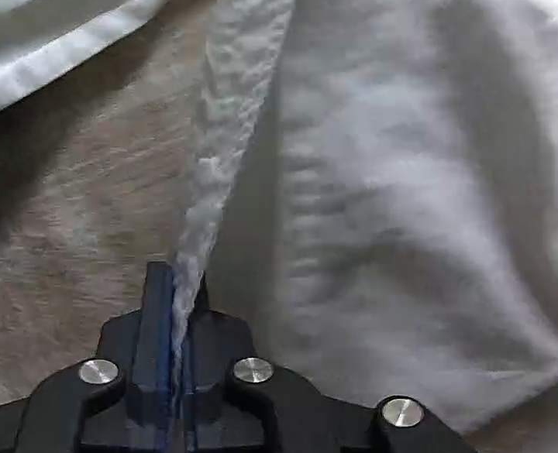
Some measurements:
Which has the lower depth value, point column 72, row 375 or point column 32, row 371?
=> point column 72, row 375
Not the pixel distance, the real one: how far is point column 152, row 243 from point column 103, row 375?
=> 0.065 meters
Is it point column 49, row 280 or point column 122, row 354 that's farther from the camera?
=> point column 49, row 280
